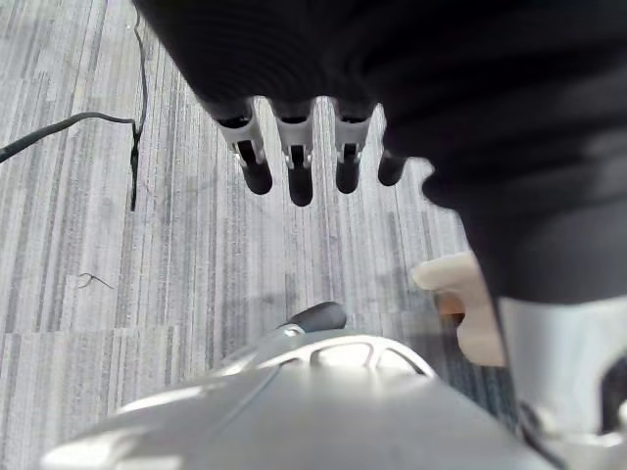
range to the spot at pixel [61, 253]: 55.6 cm.
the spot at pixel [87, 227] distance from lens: 57.3 cm.
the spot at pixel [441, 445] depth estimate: 10.8 cm.
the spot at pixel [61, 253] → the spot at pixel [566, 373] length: 73.5 cm.
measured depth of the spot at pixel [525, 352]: 7.7 cm.
